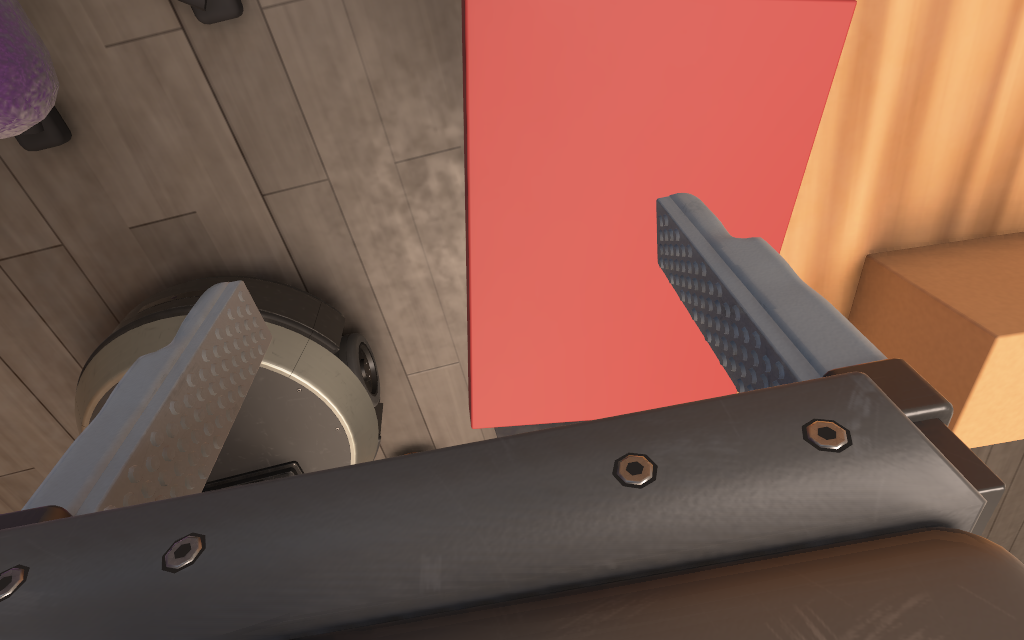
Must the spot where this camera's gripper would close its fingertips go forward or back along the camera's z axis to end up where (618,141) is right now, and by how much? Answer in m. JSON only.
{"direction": "forward", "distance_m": 0.181}

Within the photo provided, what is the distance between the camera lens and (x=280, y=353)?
0.977 m

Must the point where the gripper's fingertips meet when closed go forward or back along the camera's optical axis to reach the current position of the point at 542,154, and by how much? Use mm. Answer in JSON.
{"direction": "forward", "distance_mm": 178}

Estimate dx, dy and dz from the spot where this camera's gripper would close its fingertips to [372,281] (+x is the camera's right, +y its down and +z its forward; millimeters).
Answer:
(-282, -69, 1030)

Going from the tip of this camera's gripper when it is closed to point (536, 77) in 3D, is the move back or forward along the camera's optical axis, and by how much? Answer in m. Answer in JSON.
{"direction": "forward", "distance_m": 0.155}

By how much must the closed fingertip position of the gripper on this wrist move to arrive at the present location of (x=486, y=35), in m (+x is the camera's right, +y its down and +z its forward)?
(0.002, -0.137, 0.141)

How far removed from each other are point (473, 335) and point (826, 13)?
0.285m

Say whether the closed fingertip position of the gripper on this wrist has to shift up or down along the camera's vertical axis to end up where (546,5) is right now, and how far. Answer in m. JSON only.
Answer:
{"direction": "up", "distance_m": 0.151}

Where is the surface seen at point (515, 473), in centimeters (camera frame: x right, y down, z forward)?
(0.0, 1.7, 6.2)

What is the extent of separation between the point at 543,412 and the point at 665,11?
0.283 meters

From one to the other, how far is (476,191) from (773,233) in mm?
207

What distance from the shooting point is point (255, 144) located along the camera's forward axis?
1006mm

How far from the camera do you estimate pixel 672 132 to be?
1.094ft

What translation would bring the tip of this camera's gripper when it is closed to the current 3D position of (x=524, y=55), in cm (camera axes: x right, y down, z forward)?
(2.2, -13.0, 14.9)

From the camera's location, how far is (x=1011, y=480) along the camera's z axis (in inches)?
74.99

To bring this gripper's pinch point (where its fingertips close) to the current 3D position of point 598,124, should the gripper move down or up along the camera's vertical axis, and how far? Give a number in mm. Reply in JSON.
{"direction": "up", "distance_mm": 101}

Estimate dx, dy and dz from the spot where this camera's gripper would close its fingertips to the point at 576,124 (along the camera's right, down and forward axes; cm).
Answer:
(5.3, -10.1, 17.2)

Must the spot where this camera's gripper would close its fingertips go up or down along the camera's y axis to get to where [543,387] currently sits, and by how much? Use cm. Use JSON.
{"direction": "down", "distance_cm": 6.5}

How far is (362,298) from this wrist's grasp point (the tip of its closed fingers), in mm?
1092

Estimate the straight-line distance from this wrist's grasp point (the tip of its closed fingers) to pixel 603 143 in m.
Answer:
0.214
